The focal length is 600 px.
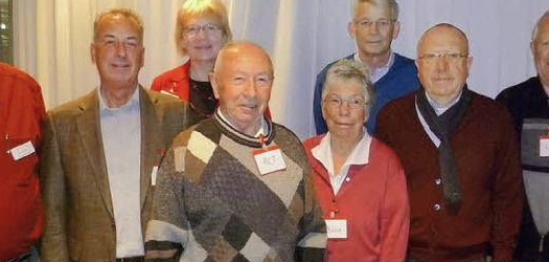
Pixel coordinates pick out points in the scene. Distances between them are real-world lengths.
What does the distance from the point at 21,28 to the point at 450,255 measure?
3775 millimetres

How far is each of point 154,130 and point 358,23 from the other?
4.16 feet

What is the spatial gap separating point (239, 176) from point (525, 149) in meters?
1.37

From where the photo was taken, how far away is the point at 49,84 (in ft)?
15.0

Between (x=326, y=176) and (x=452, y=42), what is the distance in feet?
2.49

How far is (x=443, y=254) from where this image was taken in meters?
2.37

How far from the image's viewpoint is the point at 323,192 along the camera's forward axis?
7.66ft

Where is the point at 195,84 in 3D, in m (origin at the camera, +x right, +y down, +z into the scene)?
(-0.39, -0.23, 2.96)

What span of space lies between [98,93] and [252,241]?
0.95 meters

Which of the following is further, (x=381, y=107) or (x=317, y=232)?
(x=381, y=107)

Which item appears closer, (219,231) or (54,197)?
(219,231)

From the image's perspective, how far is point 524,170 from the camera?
104 inches

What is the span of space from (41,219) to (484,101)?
1.86 m

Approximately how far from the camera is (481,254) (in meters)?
2.42

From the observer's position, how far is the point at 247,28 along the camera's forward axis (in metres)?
3.90

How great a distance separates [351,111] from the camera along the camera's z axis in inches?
92.3

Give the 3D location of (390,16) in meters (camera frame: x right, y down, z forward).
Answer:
(0.59, -0.58, 3.07)

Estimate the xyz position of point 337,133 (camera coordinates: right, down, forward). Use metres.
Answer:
(0.25, 0.01, 2.39)

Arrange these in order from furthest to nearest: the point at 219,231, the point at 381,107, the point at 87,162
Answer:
the point at 381,107 > the point at 87,162 > the point at 219,231

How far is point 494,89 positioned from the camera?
12.2 feet

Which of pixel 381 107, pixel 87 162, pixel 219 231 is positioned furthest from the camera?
pixel 381 107

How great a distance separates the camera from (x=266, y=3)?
3888 millimetres

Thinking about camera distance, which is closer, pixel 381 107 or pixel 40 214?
pixel 40 214
